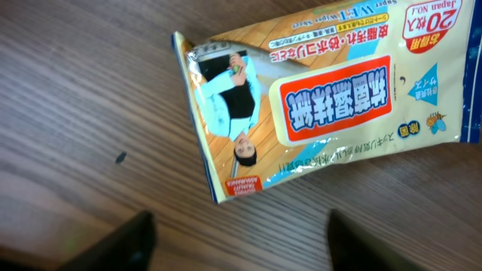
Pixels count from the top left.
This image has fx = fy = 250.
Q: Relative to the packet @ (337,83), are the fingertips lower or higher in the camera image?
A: lower
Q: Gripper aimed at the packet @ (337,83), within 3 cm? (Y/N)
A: N
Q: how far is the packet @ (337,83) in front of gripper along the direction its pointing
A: roughly 94 mm
